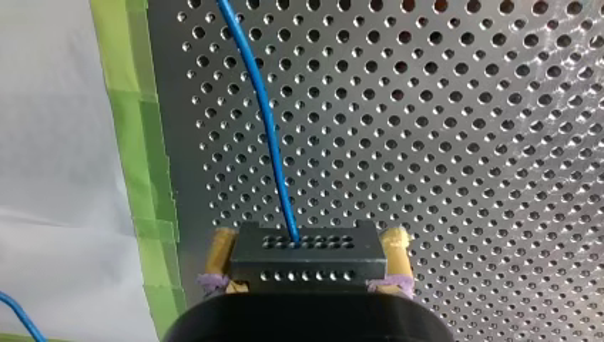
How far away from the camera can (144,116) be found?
0.339 m

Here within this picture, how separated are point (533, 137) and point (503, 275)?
142 mm

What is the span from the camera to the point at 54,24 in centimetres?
30.9

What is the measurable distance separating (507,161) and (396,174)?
0.083m

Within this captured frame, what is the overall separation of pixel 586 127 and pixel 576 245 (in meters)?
0.113

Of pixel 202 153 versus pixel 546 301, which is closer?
pixel 202 153

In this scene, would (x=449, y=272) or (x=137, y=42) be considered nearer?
(x=137, y=42)

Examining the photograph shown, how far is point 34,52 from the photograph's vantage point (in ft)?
1.064

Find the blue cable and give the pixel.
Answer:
(267, 121)

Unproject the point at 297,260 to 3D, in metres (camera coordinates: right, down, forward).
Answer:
(-0.002, 0.020, 0.111)

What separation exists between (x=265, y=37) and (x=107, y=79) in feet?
0.420

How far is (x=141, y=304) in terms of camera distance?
0.473m

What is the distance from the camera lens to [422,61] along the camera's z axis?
0.955 ft

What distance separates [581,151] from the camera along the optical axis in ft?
1.041

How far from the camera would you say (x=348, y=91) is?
0.309m

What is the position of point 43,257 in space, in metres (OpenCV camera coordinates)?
(-0.278, 0.079, 0.460)

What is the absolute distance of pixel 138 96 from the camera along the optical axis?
33.1 centimetres

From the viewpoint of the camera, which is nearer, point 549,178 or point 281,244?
point 281,244

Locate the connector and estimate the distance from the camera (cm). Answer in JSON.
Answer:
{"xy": [302, 257], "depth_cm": 11.3}
